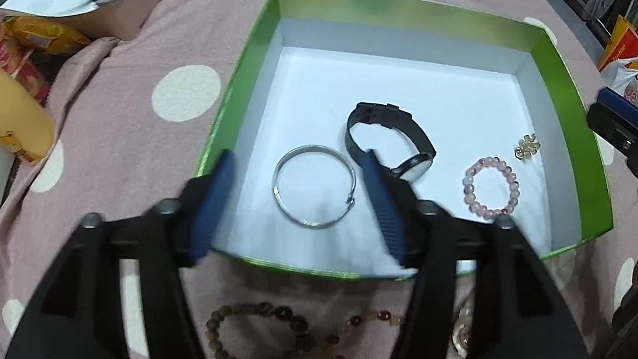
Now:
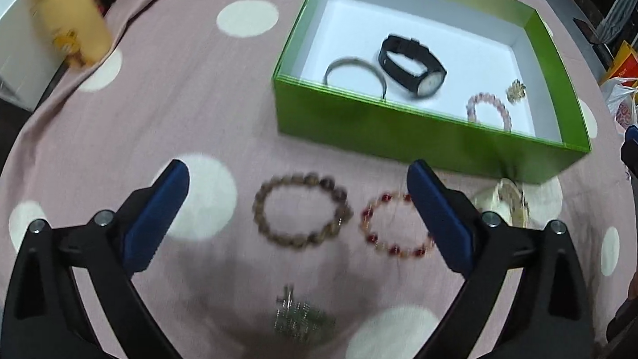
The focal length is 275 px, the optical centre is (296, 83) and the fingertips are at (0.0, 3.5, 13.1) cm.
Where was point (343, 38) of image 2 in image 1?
[300, 110]
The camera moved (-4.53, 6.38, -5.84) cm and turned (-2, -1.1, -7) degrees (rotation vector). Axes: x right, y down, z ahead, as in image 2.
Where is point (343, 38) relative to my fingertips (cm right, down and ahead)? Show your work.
Match in image 1: (300, 110)
Lens distortion: small
Corrected for the turn = (300, 110) rotated by (2, 1.1, 7) degrees = (303, 101)
Parallax in y = 101 - 38 = 63 px
Pixels from centre = 101 - 83 = 18 px
Depth = (focal length × move down - pixels from centre × move ahead) / parallax = (275 × 6.38 - 18 × (-5.84)) / 63 = (1754.5 - (-105.12)) / 63 = 1859.62 / 63 = 29.5 cm
Right of the camera ≈ 5.1 cm
Down from the camera ≈ -5.0 cm
From the fingertips = (right, down, depth) - fingertips = (5.1, -5.0, 29.5) - (0.0, 3.5, 13.1) = (5.1, -8.5, 16.4) cm
Between the fingers? no
